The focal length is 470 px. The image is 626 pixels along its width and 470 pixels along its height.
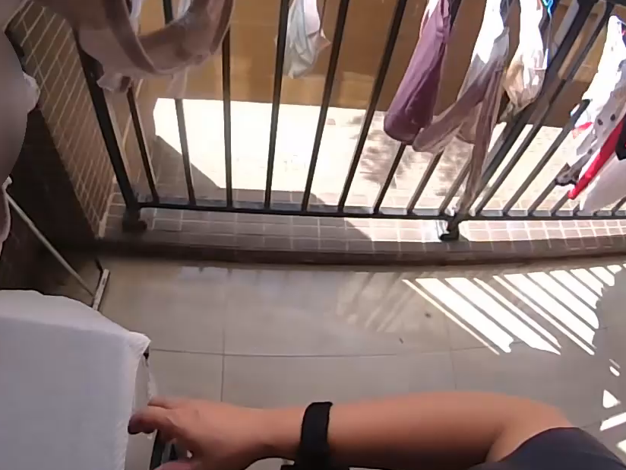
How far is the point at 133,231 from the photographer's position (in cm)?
158.5

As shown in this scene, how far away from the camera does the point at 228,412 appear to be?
1.328 ft

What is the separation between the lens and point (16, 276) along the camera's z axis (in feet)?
4.35

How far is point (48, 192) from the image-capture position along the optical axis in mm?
1336

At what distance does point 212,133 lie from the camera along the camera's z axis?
2578 mm

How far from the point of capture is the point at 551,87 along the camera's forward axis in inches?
42.99

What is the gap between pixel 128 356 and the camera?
2.074 feet

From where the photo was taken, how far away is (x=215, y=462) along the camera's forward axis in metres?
0.38

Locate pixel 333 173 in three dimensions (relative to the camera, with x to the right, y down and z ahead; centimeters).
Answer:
(8.3, -24.2, 184.4)

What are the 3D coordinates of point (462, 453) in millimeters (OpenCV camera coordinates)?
(129, 188, 352)

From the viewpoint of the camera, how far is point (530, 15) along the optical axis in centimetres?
98.3
